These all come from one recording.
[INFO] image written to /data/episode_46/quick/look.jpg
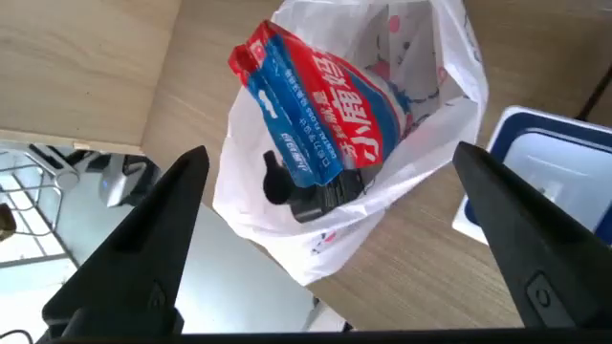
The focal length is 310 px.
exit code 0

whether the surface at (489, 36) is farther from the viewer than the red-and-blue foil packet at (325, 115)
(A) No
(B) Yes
B
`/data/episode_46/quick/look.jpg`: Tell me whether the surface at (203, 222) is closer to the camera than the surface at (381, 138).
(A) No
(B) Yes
A
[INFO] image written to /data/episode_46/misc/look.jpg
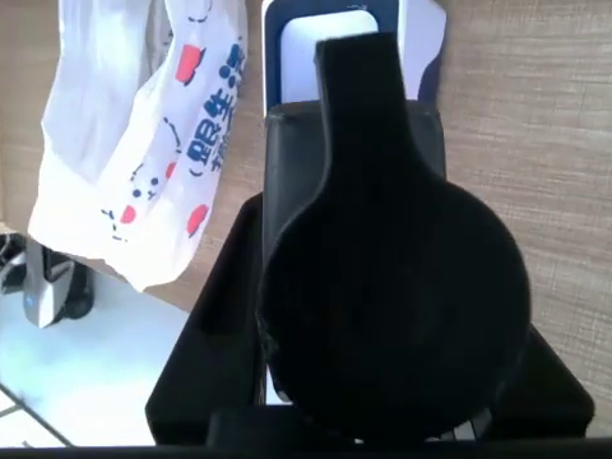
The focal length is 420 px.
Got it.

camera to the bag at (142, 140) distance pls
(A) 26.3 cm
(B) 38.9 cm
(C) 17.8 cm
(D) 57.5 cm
A
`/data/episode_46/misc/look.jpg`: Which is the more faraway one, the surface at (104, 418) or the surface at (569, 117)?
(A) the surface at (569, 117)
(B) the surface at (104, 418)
B
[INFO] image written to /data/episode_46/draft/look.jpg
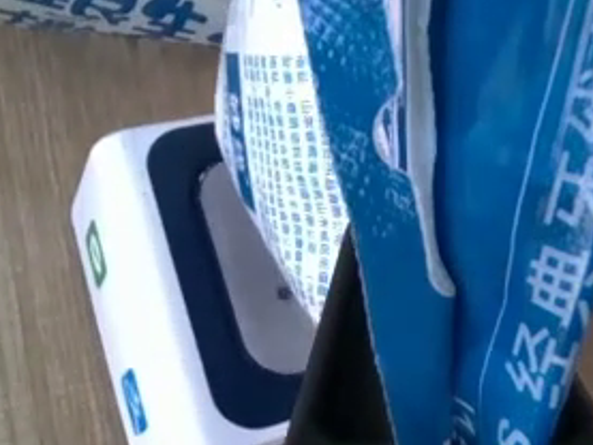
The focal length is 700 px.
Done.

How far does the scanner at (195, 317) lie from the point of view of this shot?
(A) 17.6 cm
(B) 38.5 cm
A
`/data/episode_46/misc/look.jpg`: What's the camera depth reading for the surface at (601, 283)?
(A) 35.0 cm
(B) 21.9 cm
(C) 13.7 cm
B
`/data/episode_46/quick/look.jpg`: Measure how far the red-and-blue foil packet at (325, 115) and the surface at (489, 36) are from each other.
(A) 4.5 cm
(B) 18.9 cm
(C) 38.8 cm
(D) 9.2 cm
B
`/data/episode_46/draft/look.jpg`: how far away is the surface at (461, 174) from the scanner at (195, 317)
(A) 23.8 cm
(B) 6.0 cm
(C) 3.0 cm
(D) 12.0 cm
D
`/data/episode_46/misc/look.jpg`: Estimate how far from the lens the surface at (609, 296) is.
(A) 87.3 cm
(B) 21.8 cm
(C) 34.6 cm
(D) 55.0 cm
B
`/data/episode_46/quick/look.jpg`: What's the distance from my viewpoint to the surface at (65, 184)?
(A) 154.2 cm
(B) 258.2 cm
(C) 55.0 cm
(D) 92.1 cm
A
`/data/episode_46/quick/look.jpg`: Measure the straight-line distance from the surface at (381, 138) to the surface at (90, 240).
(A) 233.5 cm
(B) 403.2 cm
A
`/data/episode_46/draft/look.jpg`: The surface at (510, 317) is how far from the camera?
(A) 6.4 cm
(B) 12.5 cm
A
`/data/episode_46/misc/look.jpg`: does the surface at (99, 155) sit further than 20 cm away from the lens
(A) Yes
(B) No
A
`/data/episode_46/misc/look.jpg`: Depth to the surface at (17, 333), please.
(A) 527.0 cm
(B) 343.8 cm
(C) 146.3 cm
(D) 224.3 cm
D
